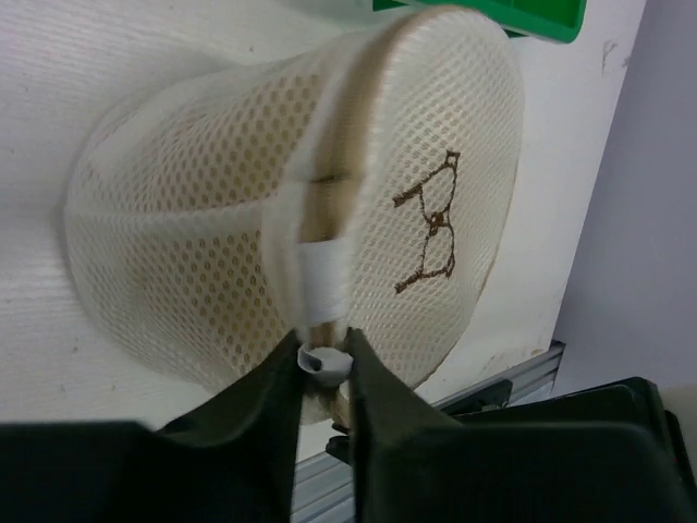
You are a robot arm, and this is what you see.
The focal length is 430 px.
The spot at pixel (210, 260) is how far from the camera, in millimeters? about 143 mm
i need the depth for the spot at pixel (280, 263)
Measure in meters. about 0.120 m
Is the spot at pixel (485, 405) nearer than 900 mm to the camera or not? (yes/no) yes
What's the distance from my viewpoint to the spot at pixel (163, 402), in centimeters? about 25.3 cm
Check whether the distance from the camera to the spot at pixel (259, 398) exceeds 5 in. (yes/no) no
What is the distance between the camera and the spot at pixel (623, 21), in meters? about 0.558 m
